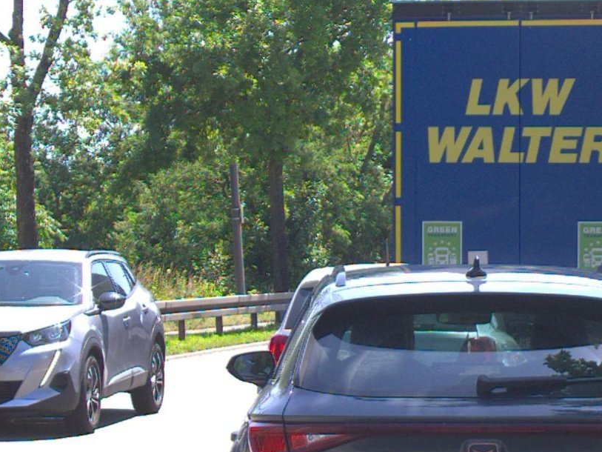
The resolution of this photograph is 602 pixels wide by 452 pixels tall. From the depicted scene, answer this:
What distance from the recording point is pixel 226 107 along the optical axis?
47012 mm

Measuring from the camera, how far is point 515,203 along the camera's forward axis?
25.2m

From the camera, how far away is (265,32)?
4463cm

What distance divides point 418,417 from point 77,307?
14365 mm

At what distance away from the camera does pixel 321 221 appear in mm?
57872

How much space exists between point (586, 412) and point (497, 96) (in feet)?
57.8

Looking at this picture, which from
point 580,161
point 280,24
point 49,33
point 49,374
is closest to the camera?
point 49,374

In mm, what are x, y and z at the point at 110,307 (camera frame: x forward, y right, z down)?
(21912, -1648, 704)

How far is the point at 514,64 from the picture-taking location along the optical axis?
25211 mm

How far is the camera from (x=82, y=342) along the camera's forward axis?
70.2ft

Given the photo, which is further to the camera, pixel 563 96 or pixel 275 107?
pixel 275 107

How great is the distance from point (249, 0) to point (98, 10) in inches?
401

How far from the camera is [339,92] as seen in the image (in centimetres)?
4713

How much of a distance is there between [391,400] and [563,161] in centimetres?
1741

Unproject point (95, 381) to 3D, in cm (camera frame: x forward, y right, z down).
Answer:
(2133, -173, 130)

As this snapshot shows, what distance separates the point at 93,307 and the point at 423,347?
1411 centimetres

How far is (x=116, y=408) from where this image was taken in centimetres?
2187

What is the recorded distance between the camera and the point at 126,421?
71.6ft

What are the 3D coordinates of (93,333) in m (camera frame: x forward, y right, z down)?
(21.62, -1.77, 0.91)

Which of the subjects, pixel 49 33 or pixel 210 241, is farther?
pixel 210 241

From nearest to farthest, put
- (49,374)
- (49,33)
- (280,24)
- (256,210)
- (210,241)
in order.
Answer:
(49,374) < (49,33) < (280,24) < (256,210) < (210,241)

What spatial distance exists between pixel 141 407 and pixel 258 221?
29.6 m

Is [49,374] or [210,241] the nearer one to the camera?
[49,374]
